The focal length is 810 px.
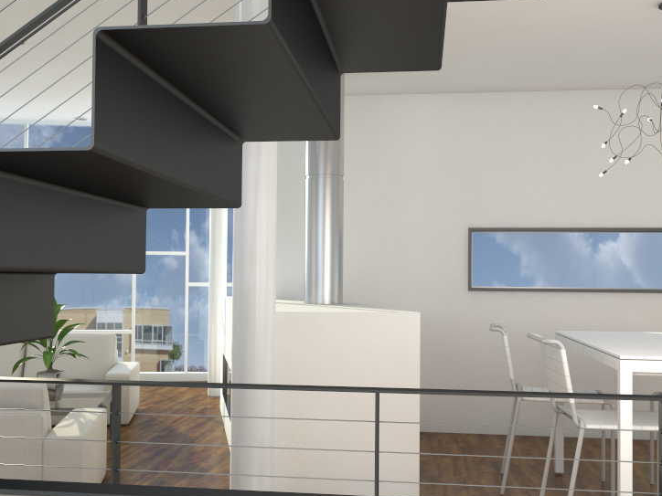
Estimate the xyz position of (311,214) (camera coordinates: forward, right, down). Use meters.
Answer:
(4.53, -0.11, -0.19)

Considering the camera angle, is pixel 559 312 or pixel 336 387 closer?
pixel 336 387

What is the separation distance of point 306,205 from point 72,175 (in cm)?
319

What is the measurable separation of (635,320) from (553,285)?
1.76ft

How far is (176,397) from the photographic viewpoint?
6.57m

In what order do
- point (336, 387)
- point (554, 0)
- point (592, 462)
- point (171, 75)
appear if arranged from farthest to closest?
1. point (592, 462)
2. point (554, 0)
3. point (336, 387)
4. point (171, 75)

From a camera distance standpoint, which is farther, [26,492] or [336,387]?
[336,387]

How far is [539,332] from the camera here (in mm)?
5189

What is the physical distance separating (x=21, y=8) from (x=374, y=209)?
2.43 m

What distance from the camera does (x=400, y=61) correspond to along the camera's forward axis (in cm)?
190

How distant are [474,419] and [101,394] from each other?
91.8 inches

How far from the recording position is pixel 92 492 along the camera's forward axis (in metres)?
1.03

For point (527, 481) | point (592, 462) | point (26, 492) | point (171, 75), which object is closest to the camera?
point (26, 492)

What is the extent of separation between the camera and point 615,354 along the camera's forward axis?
2.88m

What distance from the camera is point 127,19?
445 cm

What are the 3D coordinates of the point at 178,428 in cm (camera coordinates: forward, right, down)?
(522, -99, 118)

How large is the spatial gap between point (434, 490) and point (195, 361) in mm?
4303

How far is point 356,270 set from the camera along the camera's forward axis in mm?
5335

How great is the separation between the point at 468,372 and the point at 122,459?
2228 mm

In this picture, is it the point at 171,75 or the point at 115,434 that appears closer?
the point at 171,75

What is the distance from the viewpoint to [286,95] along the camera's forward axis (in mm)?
1509

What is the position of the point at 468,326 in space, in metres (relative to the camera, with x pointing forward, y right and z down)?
(5.24, 0.88, 0.51)

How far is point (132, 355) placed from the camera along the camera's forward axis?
758 centimetres
